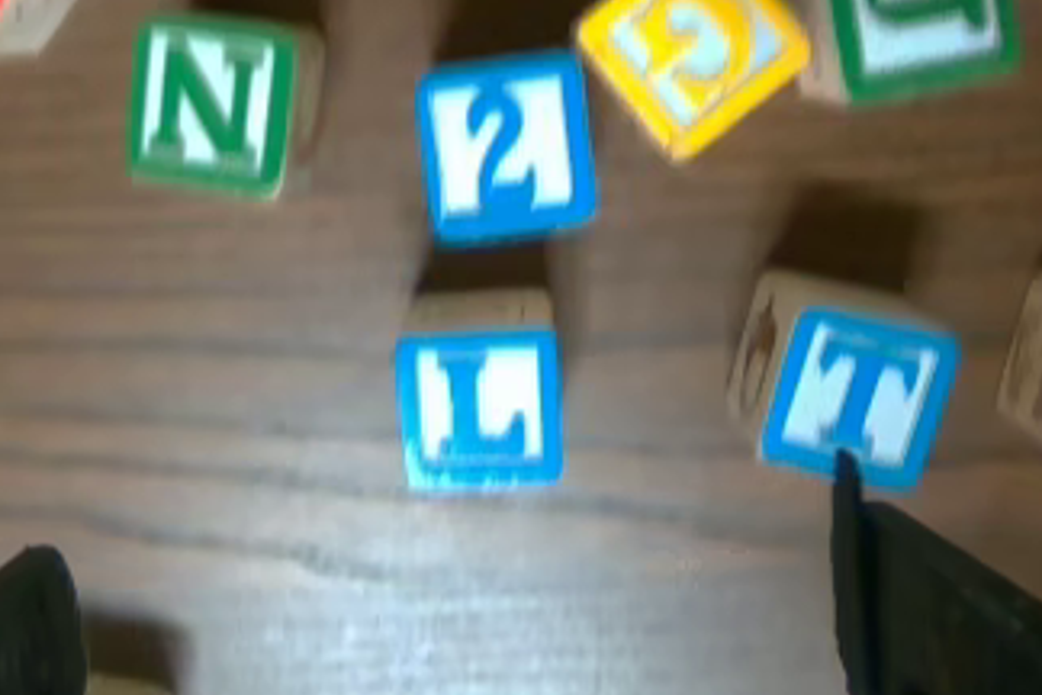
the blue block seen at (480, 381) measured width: 3 centimetres
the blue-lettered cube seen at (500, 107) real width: 3 centimetres
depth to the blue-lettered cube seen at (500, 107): 18 centimetres
